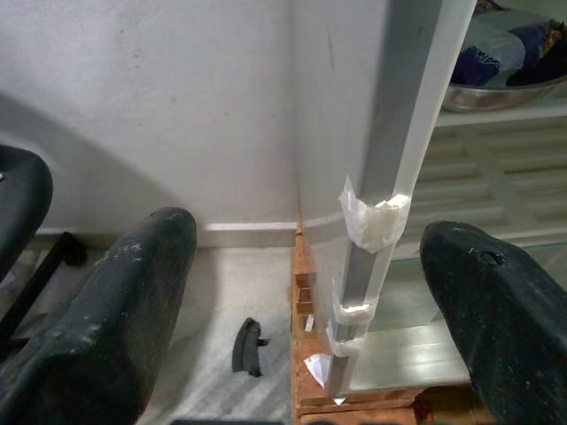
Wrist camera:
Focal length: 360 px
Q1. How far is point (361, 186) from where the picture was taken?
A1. 18 cm

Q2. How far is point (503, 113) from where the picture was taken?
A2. 26 cm

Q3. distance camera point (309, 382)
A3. 58 cm

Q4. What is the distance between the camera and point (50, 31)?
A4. 56 cm

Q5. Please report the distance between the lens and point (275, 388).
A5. 75 cm

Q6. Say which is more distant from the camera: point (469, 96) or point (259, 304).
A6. point (259, 304)

